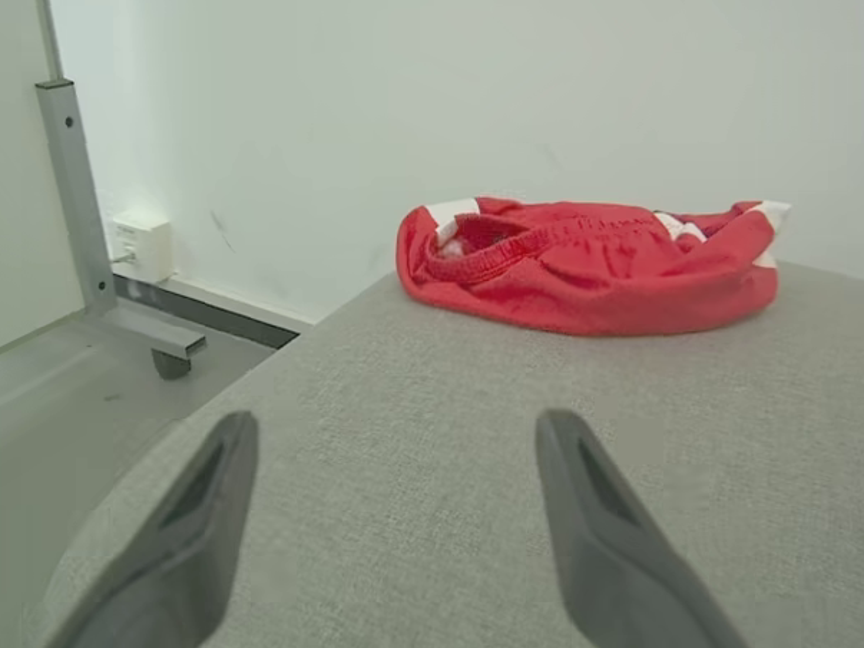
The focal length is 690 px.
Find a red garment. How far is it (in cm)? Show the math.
Position in the image: (576, 267)
Opposite edges: (397, 264), (775, 270)
Span in pixels = sqrt((775 - 397)^2 + (270 - 264)^2) = 378 px
True span: about 23.0 cm
Distance = focal length * true span / span in pixels = 690 * 23.0 / 378 = 42.0 cm
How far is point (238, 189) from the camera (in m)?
0.952
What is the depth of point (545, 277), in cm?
40.0
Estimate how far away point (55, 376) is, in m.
1.012
